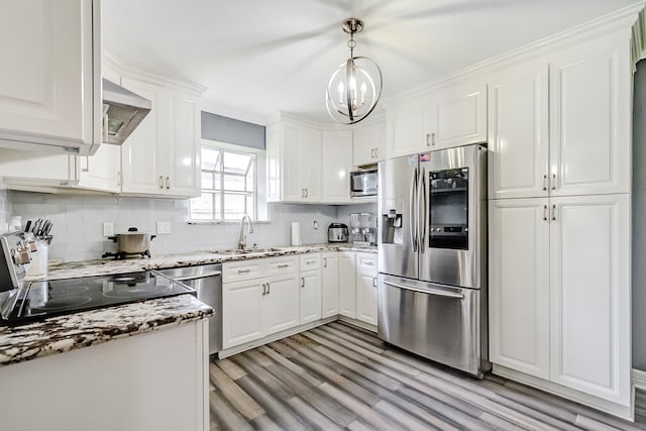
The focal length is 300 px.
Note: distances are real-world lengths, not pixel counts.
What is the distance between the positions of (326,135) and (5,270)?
3231mm

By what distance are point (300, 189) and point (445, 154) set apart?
1758 mm

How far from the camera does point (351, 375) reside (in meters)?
2.39

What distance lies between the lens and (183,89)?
273 cm

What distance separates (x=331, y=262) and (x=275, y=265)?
29.6 inches

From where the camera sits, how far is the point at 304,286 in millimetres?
3305

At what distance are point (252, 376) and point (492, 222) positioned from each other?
2.24m

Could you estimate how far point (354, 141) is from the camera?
388cm

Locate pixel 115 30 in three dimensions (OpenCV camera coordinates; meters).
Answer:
(-1.33, -1.18, 1.94)

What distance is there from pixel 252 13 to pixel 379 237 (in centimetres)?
207

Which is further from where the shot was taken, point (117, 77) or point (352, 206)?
point (352, 206)

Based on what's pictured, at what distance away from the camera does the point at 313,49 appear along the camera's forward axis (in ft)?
7.21

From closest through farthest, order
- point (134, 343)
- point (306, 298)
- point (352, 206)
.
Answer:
1. point (134, 343)
2. point (306, 298)
3. point (352, 206)

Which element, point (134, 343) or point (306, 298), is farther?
point (306, 298)

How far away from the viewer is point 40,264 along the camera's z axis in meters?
1.82

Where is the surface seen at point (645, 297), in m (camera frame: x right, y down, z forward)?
(2.34, 0.59, 2.21)

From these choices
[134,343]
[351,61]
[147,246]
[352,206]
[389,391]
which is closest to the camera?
[134,343]

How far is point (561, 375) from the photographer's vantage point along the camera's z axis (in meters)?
2.07

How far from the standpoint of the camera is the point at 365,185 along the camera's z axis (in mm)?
3668

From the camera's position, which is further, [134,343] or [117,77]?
[117,77]

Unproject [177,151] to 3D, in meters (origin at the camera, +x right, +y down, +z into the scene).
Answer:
(-1.31, -0.57, 2.73)

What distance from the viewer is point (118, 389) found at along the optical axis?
0.96 metres

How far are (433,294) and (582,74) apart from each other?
184cm
